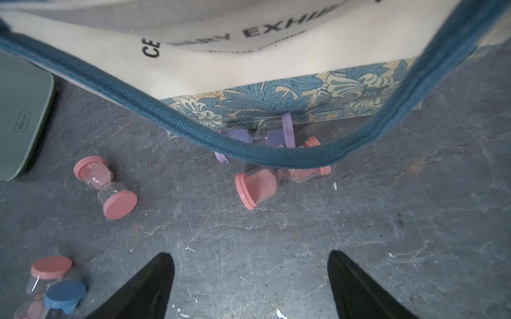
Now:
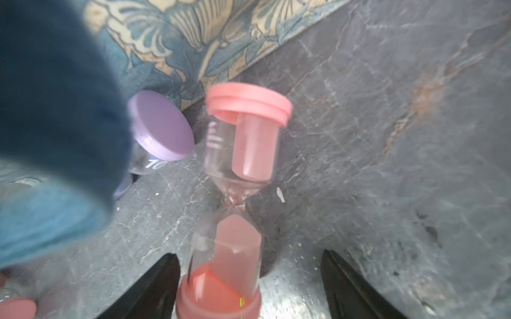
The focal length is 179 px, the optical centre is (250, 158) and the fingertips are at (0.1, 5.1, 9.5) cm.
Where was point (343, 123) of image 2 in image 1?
[376, 164]
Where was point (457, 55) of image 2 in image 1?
[431, 155]
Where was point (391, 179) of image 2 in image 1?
[390, 195]
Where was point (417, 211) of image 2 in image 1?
[397, 212]
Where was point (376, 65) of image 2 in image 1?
[398, 145]
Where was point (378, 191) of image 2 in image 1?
[383, 198]
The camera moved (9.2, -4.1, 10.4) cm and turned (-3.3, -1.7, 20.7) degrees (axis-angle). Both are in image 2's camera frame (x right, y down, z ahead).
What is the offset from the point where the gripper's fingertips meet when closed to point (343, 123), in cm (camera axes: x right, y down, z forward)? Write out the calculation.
Same point in image 1: (376, 164)
Lens distortion: small
With the camera's turn undone = (376, 164) rotated by (3.3, 1.7, -20.7) degrees = (377, 107)
Parallax in x = 377 - 343 = 34 px
Pixels from centre = 377 - 250 = 127 px
Depth = (focal length * move right - pixels from centre * move ahead) / parallax = (179 * 9.2 - 127 * 10.4) / 34 = (1646.8 - 1320.8) / 34 = 326 / 34 = 9.6 cm
Right of the camera = (x - centre x) * depth / focal length = (343 - 250) * 9.6 / 179 = 5.0 cm
Down from the camera = (y - centre y) * depth / focal length = (123 - 158) * 9.6 / 179 = -1.9 cm
From the fingertips = (right, down, depth) - fingertips = (5.0, -1.9, 9.6) - (0.1, 5.1, 9.5) = (4.9, -7.0, 0.1) cm
Between the fingers? no
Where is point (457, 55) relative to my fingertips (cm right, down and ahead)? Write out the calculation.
Same point in image 1: (431, 155)
Lens distortion: small, but non-square pixels can throw off triangulation
Depth by eye ~ 8.2 cm
Right of the camera ~ 9.6 cm
Down from the camera ~ -4.5 cm
From the fingertips = (right, down, depth) - fingertips = (9.6, -4.5, 8.2) - (0.1, 5.1, 9.5) = (9.5, -9.6, -1.3) cm
Between the fingers? no
